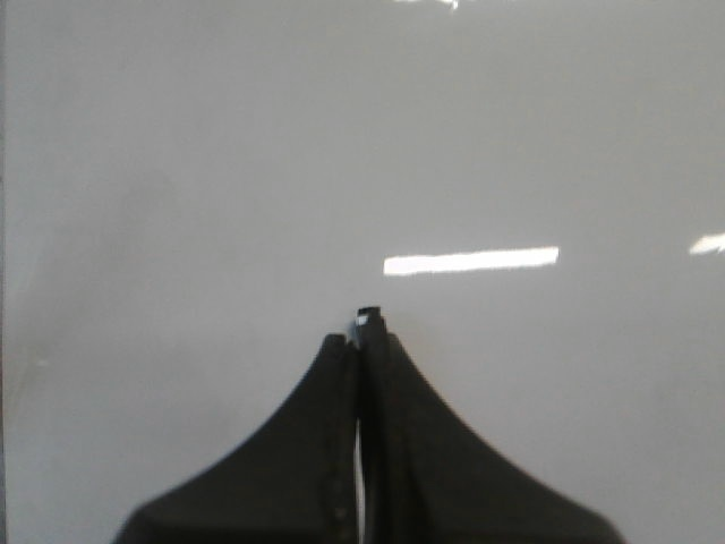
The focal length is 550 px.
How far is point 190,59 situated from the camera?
47.8 cm

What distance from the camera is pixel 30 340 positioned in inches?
17.68

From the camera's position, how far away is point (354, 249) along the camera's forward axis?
1.497ft

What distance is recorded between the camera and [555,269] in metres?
0.455

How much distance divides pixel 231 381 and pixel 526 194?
0.284 m

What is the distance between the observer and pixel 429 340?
44.8 cm

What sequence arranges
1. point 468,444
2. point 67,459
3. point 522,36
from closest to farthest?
point 468,444, point 67,459, point 522,36

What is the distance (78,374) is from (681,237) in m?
0.499

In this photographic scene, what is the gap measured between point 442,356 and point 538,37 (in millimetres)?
282

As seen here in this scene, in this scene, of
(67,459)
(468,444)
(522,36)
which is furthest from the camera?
(522,36)

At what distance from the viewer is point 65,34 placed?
48.2 centimetres

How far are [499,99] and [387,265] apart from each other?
170mm

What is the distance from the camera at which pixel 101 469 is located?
43.7cm

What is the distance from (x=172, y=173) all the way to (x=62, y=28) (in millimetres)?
162

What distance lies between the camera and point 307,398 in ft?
0.300

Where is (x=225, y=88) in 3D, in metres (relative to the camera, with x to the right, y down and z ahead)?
(-0.117, -0.134, 0.475)

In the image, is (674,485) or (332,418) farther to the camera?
(674,485)

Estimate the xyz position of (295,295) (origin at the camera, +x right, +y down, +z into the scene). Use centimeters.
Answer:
(-5.6, 3.9, 45.2)

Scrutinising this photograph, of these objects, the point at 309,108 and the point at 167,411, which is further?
the point at 309,108

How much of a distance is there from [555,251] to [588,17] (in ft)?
0.671

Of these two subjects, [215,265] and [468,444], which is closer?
[468,444]

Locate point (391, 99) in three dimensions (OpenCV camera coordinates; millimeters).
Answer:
(24, -125, 472)

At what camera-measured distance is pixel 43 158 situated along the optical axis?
468mm
